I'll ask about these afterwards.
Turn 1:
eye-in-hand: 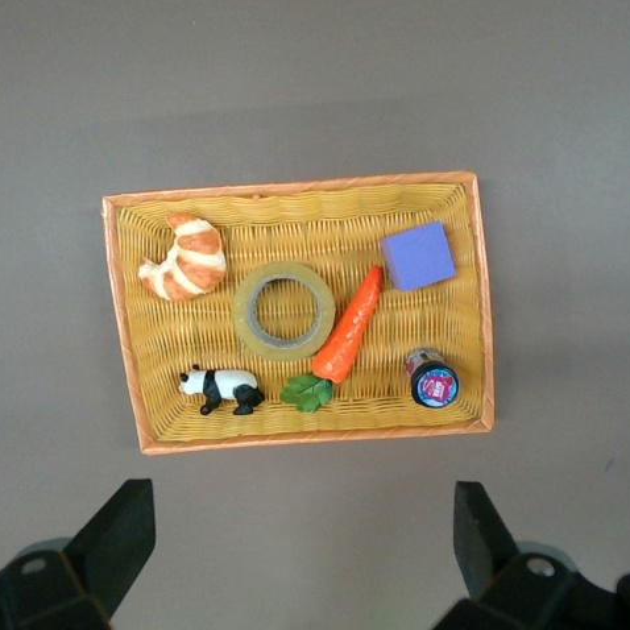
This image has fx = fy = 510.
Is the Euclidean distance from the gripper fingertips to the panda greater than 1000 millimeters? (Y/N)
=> N
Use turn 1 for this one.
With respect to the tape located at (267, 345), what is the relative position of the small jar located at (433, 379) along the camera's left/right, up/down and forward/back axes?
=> right 178 millimeters / down 32 millimeters / back 45 millimeters
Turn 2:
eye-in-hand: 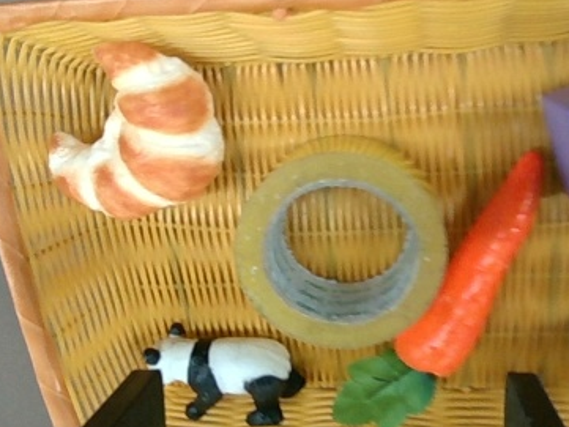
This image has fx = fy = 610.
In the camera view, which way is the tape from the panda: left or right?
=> right
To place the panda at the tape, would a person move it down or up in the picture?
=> up
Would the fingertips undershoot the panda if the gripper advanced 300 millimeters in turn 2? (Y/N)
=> N
